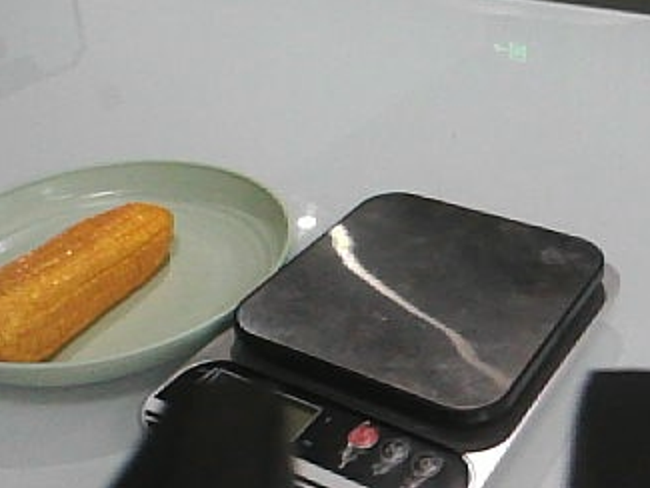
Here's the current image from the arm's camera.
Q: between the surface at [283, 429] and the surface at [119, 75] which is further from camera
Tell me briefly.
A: The surface at [119, 75] is further.
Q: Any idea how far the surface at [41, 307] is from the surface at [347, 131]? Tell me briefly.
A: Approximately 29.4 cm.
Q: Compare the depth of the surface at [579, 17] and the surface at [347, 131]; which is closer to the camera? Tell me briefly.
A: The nearer one is the surface at [347, 131].
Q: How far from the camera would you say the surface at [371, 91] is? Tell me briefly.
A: Approximately 76.7 cm.
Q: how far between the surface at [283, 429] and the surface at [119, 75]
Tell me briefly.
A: Around 74.7 cm, point to point.
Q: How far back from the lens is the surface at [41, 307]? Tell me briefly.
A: That's 47.3 cm.
